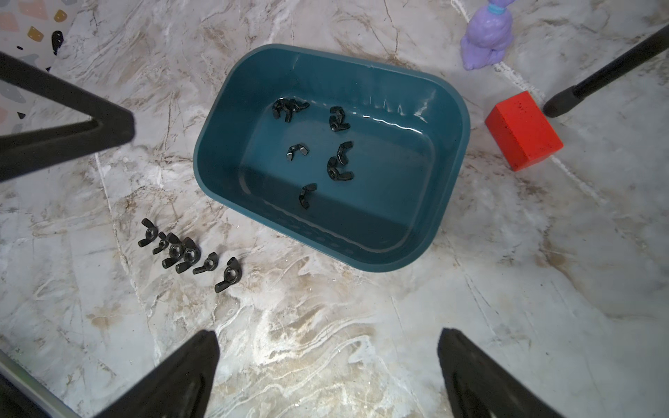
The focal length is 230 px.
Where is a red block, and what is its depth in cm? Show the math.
Position in the image: (526, 137)
Edge pixels: (504, 100), (540, 161)
Size in pixels = √((540 − 504)² + (161 − 100)²) = 71 px
Physical size ≈ 6.0 cm
Depth = focal length × physical size / size in pixels = 230 × 6.0 / 71 = 19.4 cm
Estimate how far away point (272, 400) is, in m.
0.238
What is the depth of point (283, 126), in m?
0.298
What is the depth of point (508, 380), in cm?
6.7
